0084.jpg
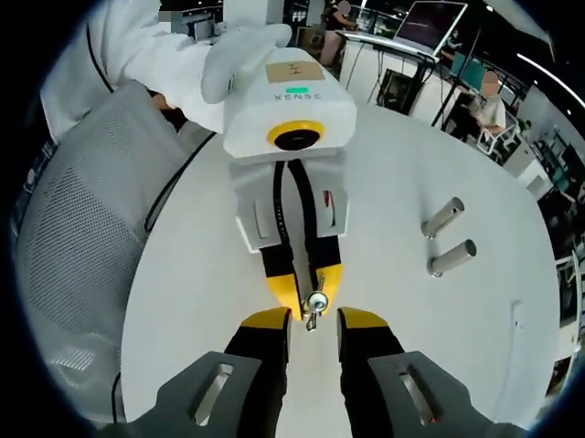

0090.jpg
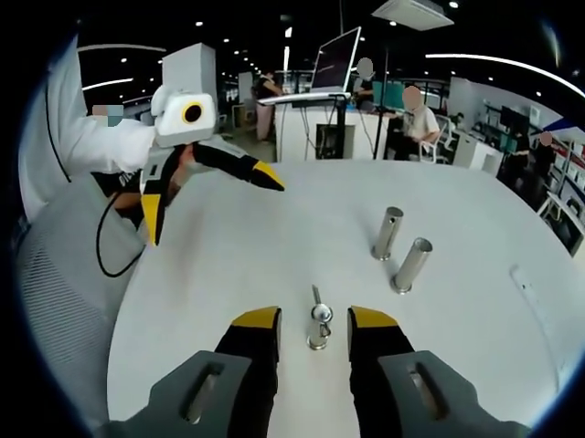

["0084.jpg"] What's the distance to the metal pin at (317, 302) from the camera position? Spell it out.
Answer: one hundred eight millimetres
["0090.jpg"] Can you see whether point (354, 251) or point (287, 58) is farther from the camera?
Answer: point (287, 58)
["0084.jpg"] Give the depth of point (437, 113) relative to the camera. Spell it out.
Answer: one thousand two hundred twenty-eight millimetres
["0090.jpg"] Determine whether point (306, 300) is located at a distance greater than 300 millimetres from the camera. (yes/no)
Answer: no
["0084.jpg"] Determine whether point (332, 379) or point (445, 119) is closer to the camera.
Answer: point (332, 379)
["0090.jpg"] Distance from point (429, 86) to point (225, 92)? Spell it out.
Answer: five thousand two hundred seventy-five millimetres
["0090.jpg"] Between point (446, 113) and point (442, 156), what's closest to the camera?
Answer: point (442, 156)
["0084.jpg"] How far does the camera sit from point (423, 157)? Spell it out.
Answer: two hundred ninety-five millimetres
